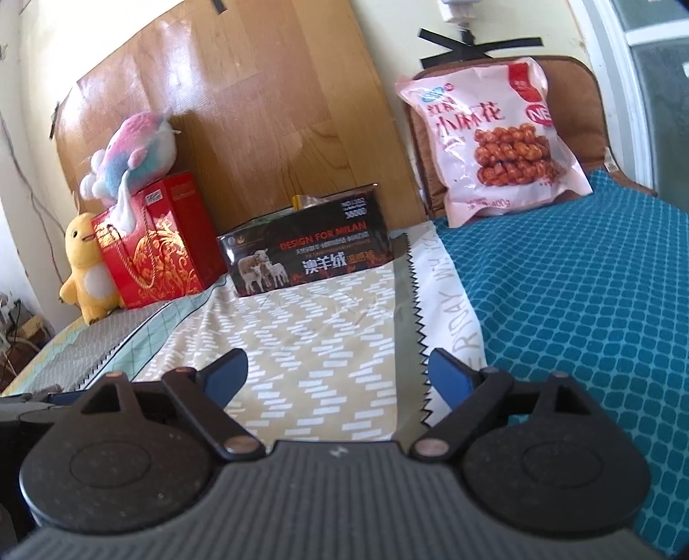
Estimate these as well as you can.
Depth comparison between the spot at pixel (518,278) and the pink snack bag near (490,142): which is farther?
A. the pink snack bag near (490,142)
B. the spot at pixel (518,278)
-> A.
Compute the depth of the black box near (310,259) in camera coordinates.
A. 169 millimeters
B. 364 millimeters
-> B.
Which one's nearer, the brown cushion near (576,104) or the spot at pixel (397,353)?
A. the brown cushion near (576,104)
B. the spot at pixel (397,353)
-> B.
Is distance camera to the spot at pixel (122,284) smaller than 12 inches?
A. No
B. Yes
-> A.
